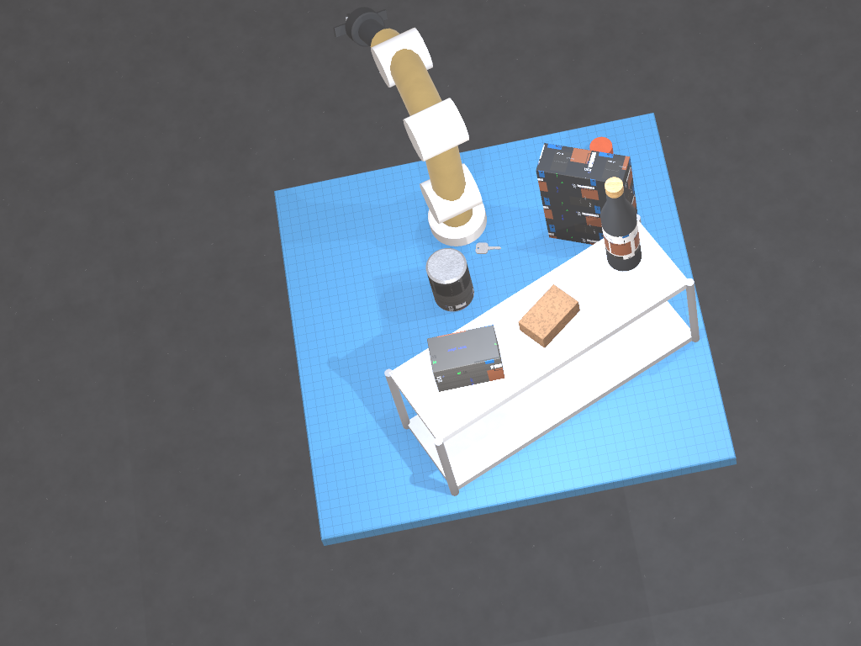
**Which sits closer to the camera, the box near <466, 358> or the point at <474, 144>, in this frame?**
box near <466, 358>

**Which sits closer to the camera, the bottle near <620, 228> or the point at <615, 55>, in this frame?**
bottle near <620, 228>

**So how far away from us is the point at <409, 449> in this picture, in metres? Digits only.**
4.15

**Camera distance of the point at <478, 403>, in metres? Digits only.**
3.95

